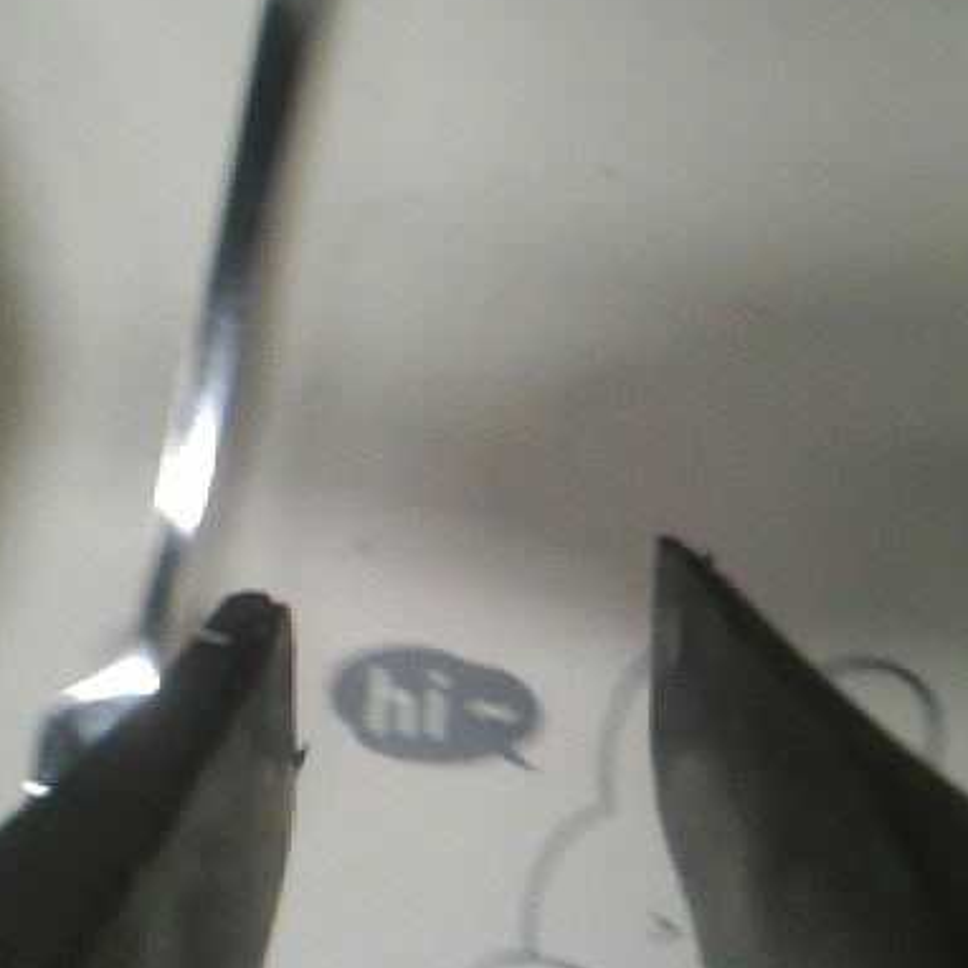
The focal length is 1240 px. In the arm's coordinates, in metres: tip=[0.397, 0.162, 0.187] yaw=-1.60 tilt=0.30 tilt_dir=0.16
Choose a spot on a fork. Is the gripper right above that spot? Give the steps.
Fork: at (249, 214)
Going straight down, the gripper lands at: (510, 526)
Error right in the image ~ -0.035 m
Error up in the image ~ 0.046 m
Image right, in the arm's axes = (cos(yaw), sin(yaw)) = (cos(-1.60), sin(-1.60)) = (-0.029, -1.000)
Image up, in the arm's axes = (-sin(yaw), cos(yaw)) = (1.000, -0.029)
Move = error right * image right + error up * image up = -0.035 * (-0.029, -1.000) + 0.046 * (1.000, -0.029) = (0.047, 0.034) m
Goal = tip + move = (0.397, 0.162) + (0.047, 0.034) = (0.444, 0.196) m
Distance to move = sqrt(0.047**2 + 0.034**2) = 0.058 m
Lined up (within 0.02 m)? 0.058 >= 0.02, so no
